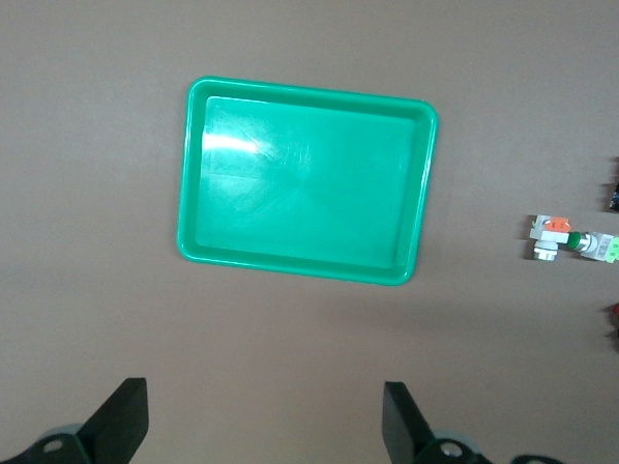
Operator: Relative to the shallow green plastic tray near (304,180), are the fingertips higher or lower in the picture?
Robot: lower
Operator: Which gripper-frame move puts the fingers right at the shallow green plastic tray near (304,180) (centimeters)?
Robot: right 2.9 cm, up 12.9 cm, forward 42.1 cm
